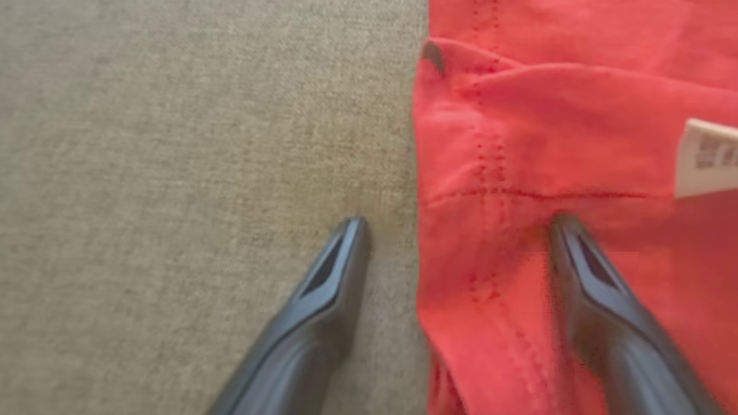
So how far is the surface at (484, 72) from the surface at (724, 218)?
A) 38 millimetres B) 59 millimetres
B
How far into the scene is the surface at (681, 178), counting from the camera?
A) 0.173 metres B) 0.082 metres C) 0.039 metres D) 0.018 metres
B
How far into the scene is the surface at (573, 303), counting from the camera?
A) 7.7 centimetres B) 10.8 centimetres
A
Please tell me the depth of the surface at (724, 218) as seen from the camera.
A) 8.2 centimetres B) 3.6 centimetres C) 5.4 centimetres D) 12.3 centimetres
A
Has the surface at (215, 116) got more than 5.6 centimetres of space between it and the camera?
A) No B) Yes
B
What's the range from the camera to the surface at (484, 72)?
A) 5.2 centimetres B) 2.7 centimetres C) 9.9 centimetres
C
